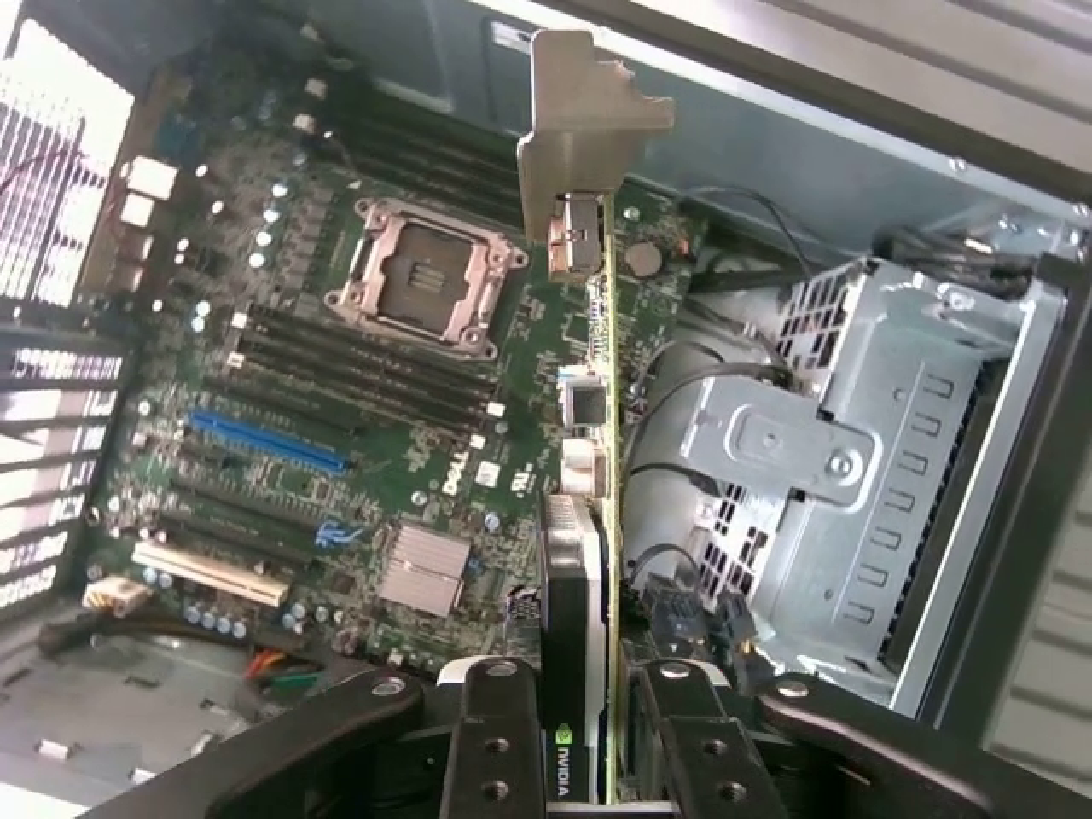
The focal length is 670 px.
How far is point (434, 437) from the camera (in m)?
0.387
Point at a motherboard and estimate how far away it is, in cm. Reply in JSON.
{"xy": [331, 468], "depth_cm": 37.8}
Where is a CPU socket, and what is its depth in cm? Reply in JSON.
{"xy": [427, 272], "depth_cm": 38.2}
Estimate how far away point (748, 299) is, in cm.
40.8
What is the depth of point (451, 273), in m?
0.382
